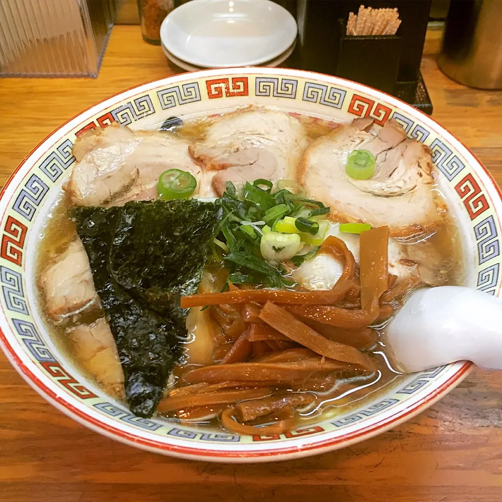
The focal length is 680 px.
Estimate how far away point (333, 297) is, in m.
0.31
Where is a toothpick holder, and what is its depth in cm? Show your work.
Position in the image: (369, 59)
Edges: (339, 45), (397, 72)
Size in pixels = √((397 − 339)² + (72 − 45)²) = 64 px
Actual size ≈ 4.0 cm
Depth = focal length × actual size / size in pixels = 680 × 4.0 / 64 = 42.5 cm
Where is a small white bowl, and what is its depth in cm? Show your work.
Position in the image: (196, 69)
Edges: (170, 60), (291, 53)
Size in pixels = √((291 − 170)² + (60 − 53)²) = 121 px
Actual size ≈ 8.3 cm
Depth = focal length × actual size / size in pixels = 680 × 8.3 / 121 = 46.6 cm
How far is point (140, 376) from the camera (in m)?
0.31
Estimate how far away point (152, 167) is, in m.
0.39
